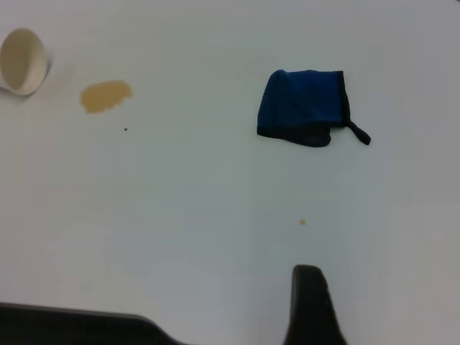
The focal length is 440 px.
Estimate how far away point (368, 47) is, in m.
0.68
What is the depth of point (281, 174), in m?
0.55
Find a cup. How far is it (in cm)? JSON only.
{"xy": [23, 62], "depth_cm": 63.5}
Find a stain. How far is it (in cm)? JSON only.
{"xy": [106, 95], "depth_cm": 62.5}
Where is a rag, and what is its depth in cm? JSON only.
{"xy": [301, 107], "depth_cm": 59.9}
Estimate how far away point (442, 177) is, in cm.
55.0
